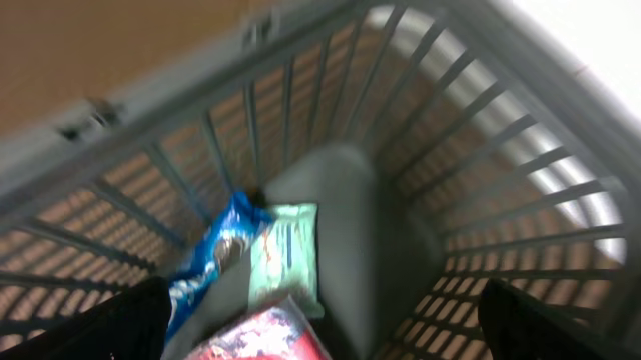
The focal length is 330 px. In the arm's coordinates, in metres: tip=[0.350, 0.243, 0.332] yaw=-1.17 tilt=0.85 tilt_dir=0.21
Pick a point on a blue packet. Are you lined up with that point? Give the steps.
Blue packet: pixel (243, 220)
Where the gripper would land if lowered vertically: (271, 303)
Error right in the picture ≈ -0.032 m
Error up in the picture ≈ 0.085 m
Picture right, in the arm's axes = (cos(yaw), sin(yaw)) = (cos(-1.17), sin(-1.17)) = (0.390, -0.921)
Picture up, in the arm's axes = (-sin(yaw), cos(yaw)) = (0.921, 0.390)
Move = error right * picture right + error up * picture up = -0.032 * (0.390, -0.921) + 0.085 * (0.921, 0.390) = (0.066, 0.063) m
New position = tip + move = (0.350, 0.243) + (0.066, 0.063) = (0.416, 0.306) m
Length of the move = sqrt(0.066^2 + 0.063^2) = 0.091 m
Lined up (within 0.02 m)? 0.091 >= 0.02, so no
